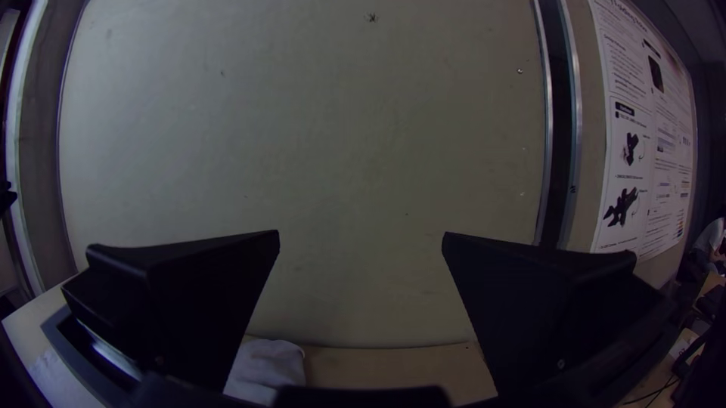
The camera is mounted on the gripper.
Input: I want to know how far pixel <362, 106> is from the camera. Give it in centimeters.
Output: 43.6cm
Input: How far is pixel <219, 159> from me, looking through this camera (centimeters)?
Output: 44.4cm
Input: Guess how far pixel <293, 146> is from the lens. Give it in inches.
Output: 17.4in
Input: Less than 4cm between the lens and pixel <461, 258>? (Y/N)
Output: N
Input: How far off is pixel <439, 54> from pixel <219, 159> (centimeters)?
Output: 45.5cm
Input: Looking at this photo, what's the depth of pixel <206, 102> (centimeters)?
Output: 43.4cm
